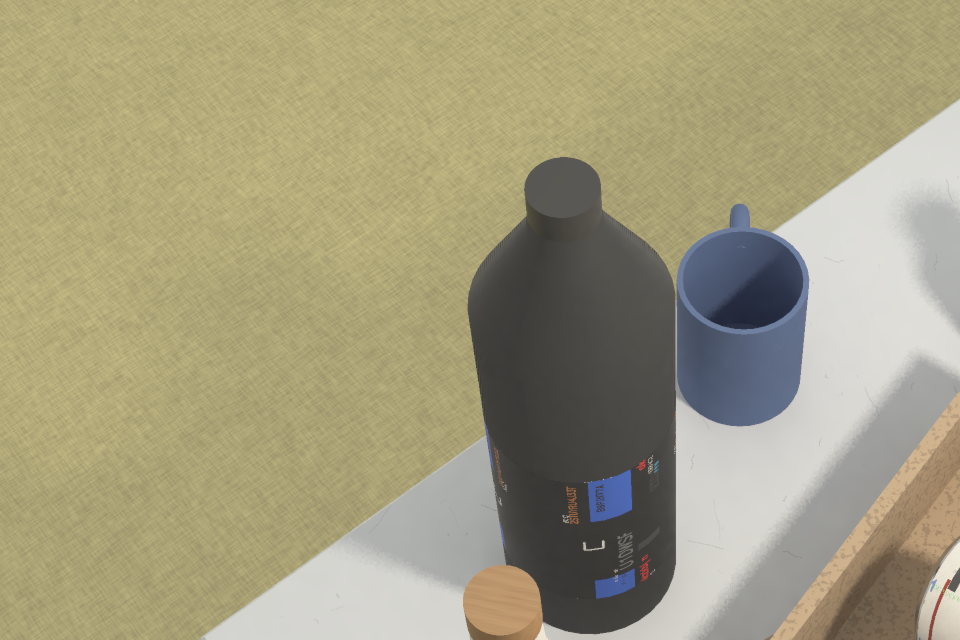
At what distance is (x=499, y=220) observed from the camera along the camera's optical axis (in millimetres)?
1927

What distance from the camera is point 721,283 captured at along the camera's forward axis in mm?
1083

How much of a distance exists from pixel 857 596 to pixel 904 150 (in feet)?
0.980

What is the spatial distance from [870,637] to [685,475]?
131 millimetres

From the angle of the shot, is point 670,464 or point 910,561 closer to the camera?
point 670,464

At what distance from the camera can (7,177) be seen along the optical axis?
2.006 meters

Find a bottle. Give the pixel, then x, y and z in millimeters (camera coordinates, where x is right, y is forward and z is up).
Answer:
[580, 402], at (42, 840, -34)

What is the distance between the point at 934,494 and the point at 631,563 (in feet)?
0.572

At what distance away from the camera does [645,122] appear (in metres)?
1.980

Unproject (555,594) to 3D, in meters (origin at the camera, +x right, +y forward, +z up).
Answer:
(0.037, 0.994, -0.135)

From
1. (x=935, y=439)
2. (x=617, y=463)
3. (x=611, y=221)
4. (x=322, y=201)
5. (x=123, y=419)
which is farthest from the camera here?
(x=322, y=201)

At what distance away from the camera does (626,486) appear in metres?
0.908

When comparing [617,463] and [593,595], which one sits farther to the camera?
[593,595]

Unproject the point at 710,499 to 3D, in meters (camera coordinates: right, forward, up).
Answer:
(0.121, 1.061, -0.094)

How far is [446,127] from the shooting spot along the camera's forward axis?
1996 mm

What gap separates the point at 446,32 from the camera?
2.067 meters

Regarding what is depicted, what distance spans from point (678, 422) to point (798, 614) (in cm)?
17.6

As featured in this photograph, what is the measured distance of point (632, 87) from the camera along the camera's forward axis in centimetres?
200.6
